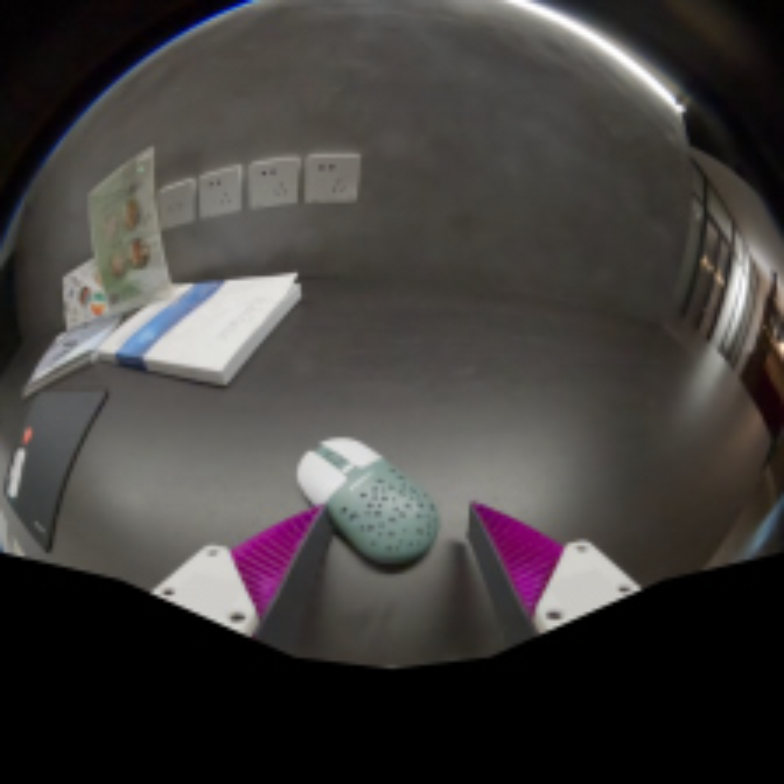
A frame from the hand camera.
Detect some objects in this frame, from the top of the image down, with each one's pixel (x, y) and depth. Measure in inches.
- white wall socket: [327, 176], 15.8 in
- white wall socket: [274, 180], 15.3 in
- white wall socket: [218, 190], 14.9 in
- white wall socket: [176, 204], 14.6 in
- white booklet: [208, 330], 12.9 in
- green and white computer mouse: [379, 512], 6.6 in

